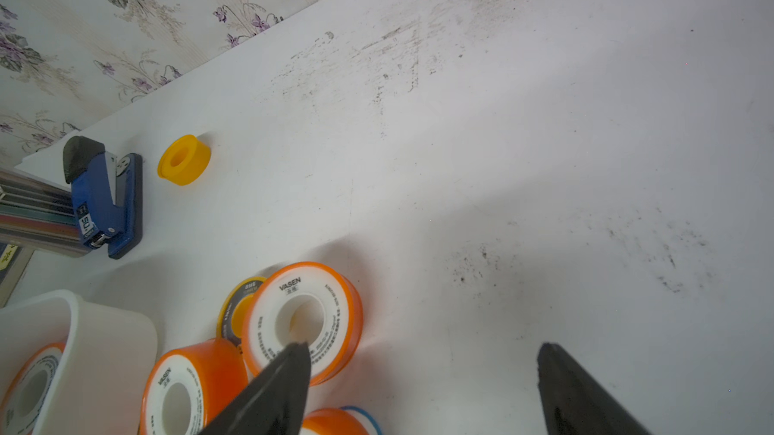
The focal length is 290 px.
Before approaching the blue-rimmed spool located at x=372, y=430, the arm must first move 26 millimetres left and 101 millimetres down.
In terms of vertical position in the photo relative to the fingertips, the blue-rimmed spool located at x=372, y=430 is further down.
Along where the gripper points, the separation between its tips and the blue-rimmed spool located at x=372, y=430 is 31 millimetres.
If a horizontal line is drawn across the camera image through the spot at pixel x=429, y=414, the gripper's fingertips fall above it.
